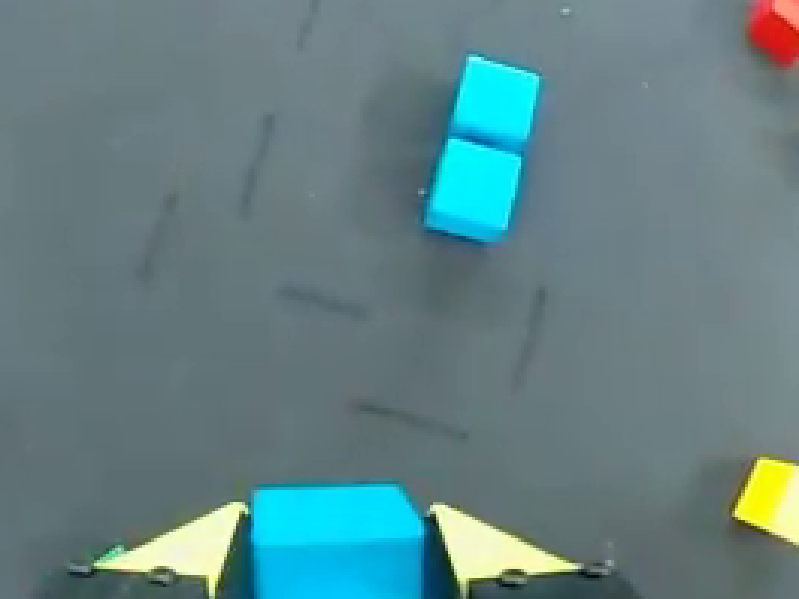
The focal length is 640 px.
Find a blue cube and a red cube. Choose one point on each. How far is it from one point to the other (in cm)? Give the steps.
Blue cube: pixel (473, 192), depth ≈ 23.6 cm
Red cube: pixel (788, 16), depth ≈ 23.9 cm
Offset in the image plane ≈ 19.8 cm
Depth offset = 23.9 - 23.6 = 0.3 cm
Straight-line distance = sqrt(offset in the image plane^2 + depth offset^2) = sqrt(19.8^2 + 0.3^2) = 19.8 cm
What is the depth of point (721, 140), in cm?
26.4
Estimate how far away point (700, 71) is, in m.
0.269
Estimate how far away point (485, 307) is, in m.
0.259
